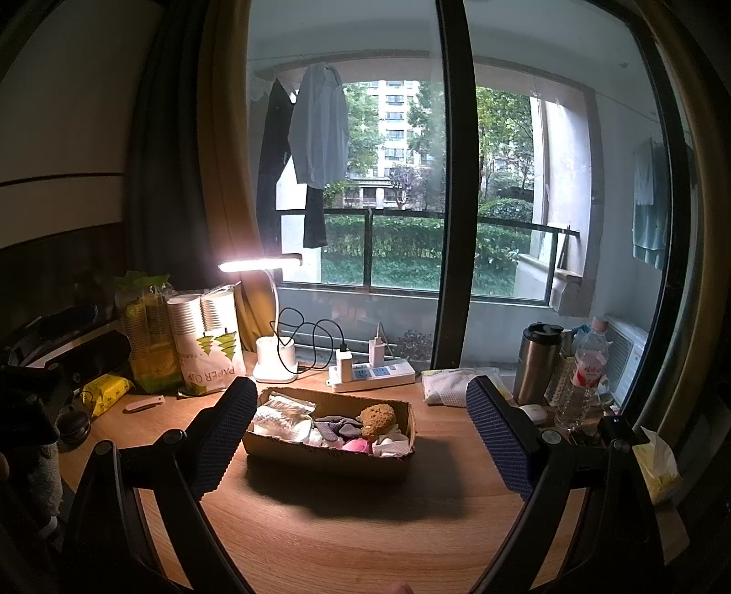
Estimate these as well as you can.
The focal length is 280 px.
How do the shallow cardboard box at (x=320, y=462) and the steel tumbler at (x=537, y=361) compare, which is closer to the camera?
shallow cardboard box

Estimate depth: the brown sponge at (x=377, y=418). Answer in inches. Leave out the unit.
15.4

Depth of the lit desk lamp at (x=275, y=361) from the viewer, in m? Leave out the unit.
0.613

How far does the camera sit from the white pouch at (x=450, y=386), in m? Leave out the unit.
0.535

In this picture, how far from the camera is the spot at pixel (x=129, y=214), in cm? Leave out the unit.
49.0

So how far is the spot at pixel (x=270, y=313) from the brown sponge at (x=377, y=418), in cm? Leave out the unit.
37.9

